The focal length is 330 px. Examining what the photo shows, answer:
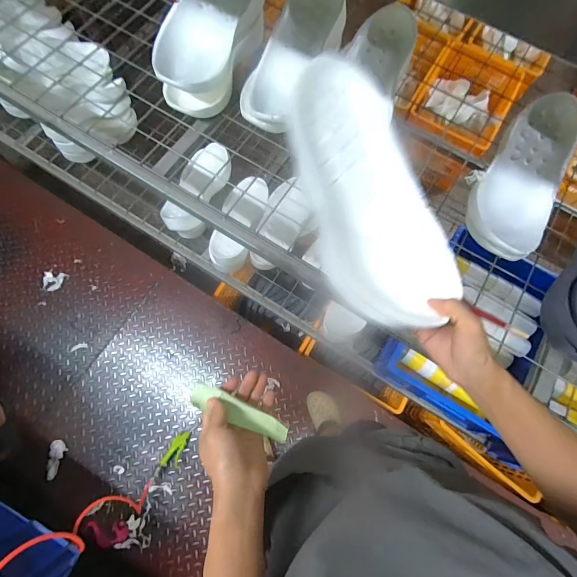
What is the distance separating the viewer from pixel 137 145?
112.2cm

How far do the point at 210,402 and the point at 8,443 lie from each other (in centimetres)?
119.0

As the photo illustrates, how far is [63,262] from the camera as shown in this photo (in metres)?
1.342

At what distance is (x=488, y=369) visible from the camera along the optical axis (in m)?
0.357

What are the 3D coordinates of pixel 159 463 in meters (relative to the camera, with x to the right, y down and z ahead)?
(-0.449, 0.607, 1.159)

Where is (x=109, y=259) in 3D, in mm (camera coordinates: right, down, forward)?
(-723, -118, 1345)

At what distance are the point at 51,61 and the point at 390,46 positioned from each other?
35.90 inches

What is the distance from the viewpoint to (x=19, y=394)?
3.865ft

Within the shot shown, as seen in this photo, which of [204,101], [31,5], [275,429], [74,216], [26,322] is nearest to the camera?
[275,429]

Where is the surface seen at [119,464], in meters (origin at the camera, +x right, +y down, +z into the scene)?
(-0.580, 0.603, 1.144)

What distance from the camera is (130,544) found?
3.520 ft

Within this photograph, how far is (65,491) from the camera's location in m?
1.091

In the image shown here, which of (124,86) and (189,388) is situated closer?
(124,86)

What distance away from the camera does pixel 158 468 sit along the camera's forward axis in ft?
3.783

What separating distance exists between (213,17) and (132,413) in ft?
3.921

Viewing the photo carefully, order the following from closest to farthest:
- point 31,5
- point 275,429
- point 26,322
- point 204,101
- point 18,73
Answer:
point 275,429
point 204,101
point 31,5
point 18,73
point 26,322

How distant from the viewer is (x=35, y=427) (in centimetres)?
114.4

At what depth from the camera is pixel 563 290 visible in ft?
1.695

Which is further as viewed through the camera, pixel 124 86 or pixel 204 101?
pixel 124 86

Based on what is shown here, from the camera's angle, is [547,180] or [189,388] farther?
[189,388]

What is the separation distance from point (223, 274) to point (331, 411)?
2.093 feet

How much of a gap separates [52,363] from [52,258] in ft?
1.382

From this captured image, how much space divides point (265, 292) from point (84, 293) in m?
0.780
